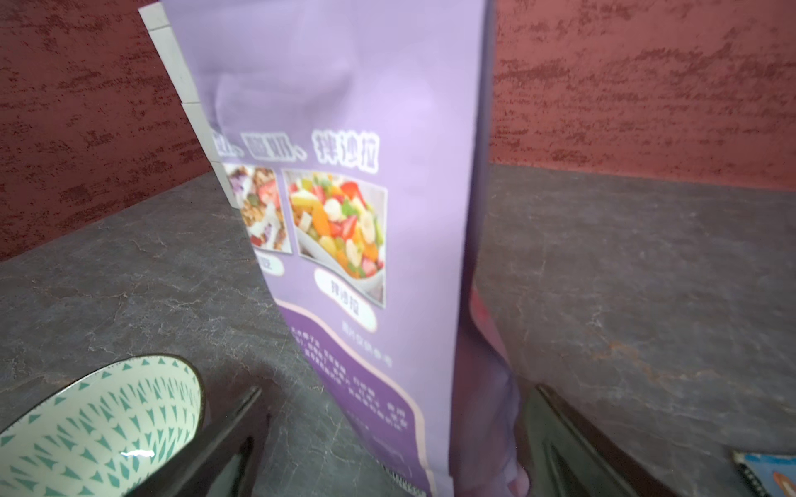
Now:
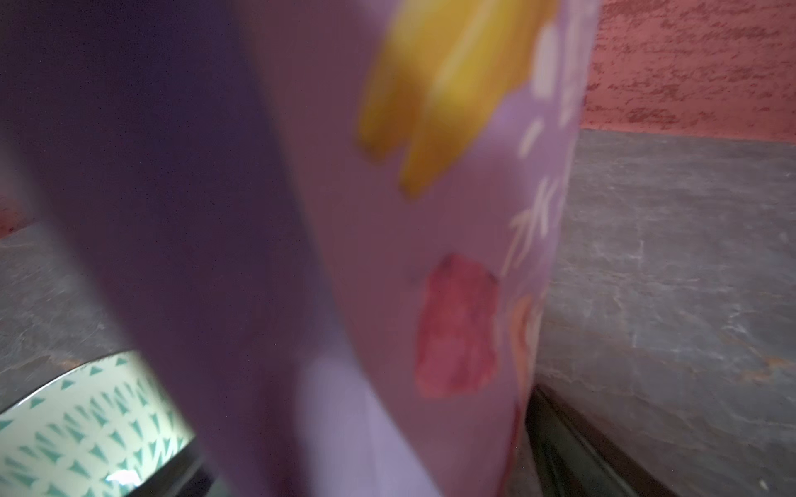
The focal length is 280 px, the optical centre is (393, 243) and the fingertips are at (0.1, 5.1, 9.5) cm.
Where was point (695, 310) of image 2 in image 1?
[571, 311]
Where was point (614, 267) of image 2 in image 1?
[521, 281]
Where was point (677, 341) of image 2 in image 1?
[555, 334]
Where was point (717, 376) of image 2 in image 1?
[576, 357]
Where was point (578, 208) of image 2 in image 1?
[502, 234]
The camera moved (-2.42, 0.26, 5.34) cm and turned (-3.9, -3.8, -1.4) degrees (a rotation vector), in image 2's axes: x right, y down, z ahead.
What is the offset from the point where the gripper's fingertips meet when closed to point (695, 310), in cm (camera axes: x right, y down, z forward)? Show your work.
Match in image 1: (571, 311)
Lens distortion: small
Corrected for the turn = (571, 311) rotated by (3.9, 3.8, 1.4) degrees = (594, 298)
Parallax in x = 594 - 695 = -101 px
Pixels from centre = 594 - 393 = 201 px
Depth = (focal length · move right - pixels from centre · move ahead) / parallax = (280 · (-2.42) - 201 · 5.34) / (-101) = (-677.6 - 1073.34) / (-101) = -1750.94 / (-101) = 17.3 cm
Right of the camera ≈ 18.8 cm
Down from the camera ≈ 3.9 cm
Offset = (right, down, depth) - fingertips = (18.8, 3.9, 17.3) - (0.1, 5.1, 9.5) = (18.7, -1.2, 7.8) cm
Would closing now pinch that exact spot? no
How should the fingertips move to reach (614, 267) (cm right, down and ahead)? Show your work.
Match in image 1: (521, 281)
Lens distortion: small
Corrected for the turn = (521, 281) rotated by (3.9, 3.8, 1.4) degrees = (542, 266)
Parallax in x = 542 - 614 = -72 px
Pixels from centre = 542 - 393 = 149 px
Depth = (focal length · move right - pixels from centre · move ahead) / parallax = (280 · (-2.42) - 149 · 5.34) / (-72) = (-677.6 - 795.66) / (-72) = -1473.26 / (-72) = 20.5 cm
Right of the camera ≈ 16.3 cm
Down from the camera ≈ 1.6 cm
Offset = (right, down, depth) - fingertips = (16.3, 1.6, 20.5) - (0.1, 5.1, 9.5) = (16.2, -3.5, 11.0) cm
Would closing now pinch that exact spot? no
